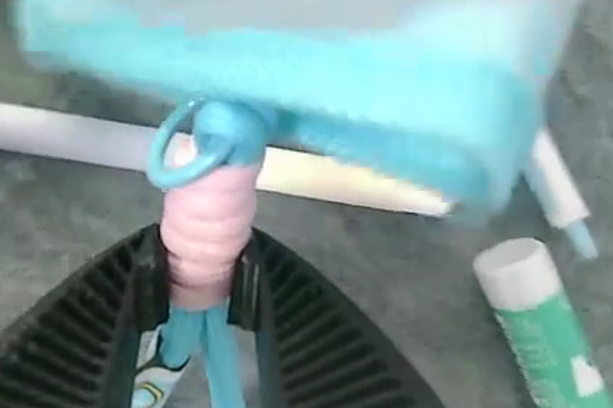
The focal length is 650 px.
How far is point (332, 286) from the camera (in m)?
0.114
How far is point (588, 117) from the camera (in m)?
0.196
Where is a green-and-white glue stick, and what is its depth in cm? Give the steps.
Pixel: (517, 274)
Edge pixels: (528, 388), (591, 361)
Span in the image = √((591 - 528)² + (388 - 361)²) = 69 px
True span ≈ 1.8 cm
Depth = focal length × true span / span in the image = 650 × 1.8 / 69 = 17.0 cm
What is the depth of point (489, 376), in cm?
19.4
